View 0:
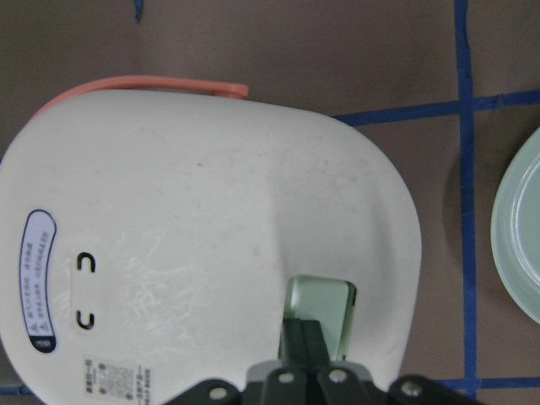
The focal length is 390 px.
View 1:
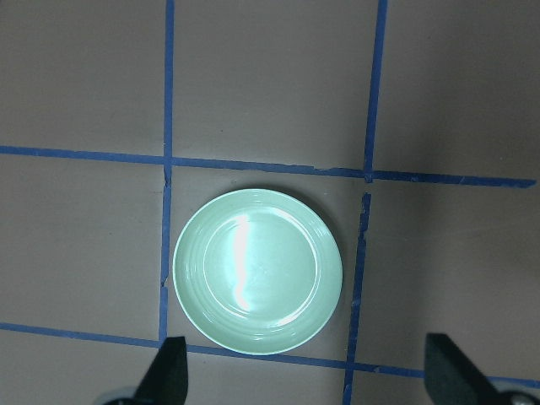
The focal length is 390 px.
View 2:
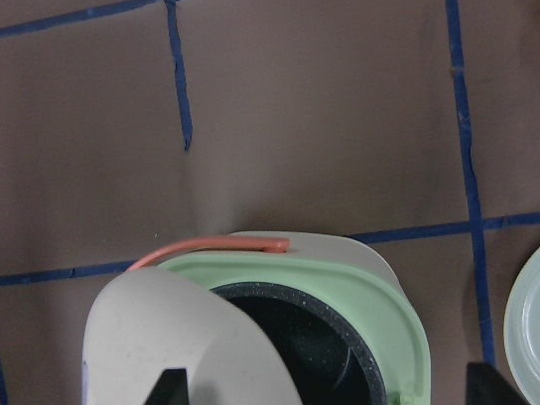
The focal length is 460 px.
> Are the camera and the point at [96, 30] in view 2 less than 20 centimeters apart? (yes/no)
No.
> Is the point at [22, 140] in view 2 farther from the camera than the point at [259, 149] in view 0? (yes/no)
Yes.
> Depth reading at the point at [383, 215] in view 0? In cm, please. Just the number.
14.9
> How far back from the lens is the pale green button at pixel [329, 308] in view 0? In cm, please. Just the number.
15.1
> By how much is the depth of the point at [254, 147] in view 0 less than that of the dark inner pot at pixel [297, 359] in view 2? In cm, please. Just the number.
22.5
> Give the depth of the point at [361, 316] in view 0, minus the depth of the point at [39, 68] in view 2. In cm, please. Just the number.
-30.2
